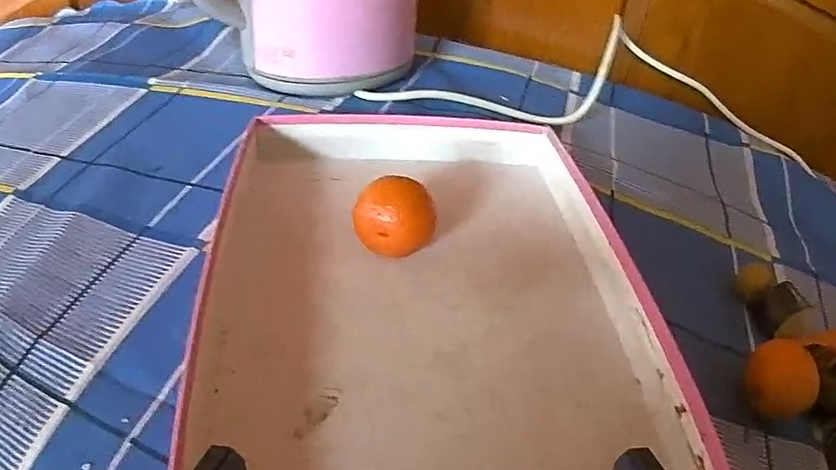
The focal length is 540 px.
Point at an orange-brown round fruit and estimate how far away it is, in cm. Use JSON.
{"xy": [779, 379], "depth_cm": 20.7}
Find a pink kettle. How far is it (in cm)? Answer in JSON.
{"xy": [322, 7], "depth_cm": 33.2}
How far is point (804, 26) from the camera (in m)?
0.378
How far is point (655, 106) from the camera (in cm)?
44.7
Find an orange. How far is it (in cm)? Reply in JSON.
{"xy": [395, 213], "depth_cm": 23.7}
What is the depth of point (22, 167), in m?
0.300
